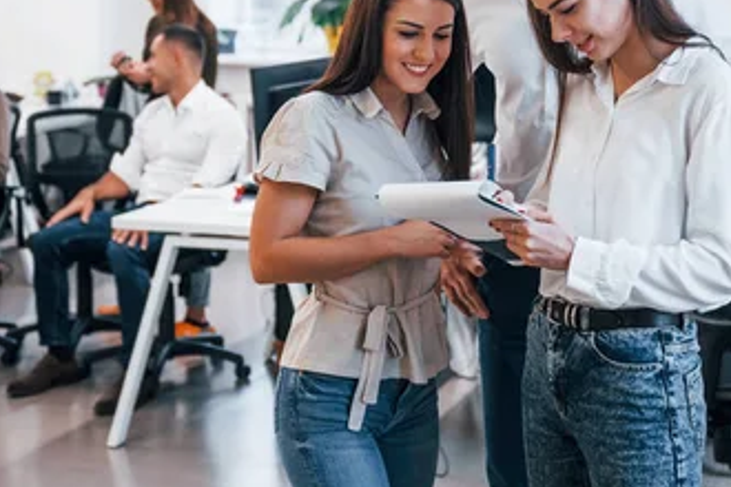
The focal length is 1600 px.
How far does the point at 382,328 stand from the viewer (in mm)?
2414

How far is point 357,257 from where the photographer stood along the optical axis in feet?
7.82

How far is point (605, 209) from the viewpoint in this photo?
212 cm

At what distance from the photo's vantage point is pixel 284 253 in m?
2.42

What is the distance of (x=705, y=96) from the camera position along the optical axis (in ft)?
6.79

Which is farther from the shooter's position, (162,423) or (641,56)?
(162,423)

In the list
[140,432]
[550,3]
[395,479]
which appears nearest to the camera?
[550,3]

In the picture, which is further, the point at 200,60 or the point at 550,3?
the point at 200,60

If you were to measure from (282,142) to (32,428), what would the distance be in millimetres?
3017

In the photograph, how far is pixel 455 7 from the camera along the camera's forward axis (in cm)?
244

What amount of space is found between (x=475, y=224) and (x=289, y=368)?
1.40 ft

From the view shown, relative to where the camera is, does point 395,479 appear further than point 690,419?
Yes

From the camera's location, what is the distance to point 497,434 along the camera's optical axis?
2710 millimetres

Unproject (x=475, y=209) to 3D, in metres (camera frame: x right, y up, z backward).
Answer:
(0.14, 0.05, -2.11)

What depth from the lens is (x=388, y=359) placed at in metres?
2.43

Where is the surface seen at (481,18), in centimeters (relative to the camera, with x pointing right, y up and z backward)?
(20, 38, -271)

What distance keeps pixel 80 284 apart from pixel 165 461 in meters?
1.39

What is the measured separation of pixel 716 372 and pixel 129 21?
605 centimetres

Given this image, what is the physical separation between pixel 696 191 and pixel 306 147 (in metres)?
0.63

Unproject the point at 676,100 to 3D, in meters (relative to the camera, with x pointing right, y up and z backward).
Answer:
(0.40, 0.19, -2.09)

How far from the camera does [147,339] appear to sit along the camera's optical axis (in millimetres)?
5090

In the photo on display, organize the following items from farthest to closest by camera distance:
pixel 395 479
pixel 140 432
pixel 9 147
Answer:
pixel 9 147, pixel 140 432, pixel 395 479

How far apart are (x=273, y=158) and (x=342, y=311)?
0.83 feet
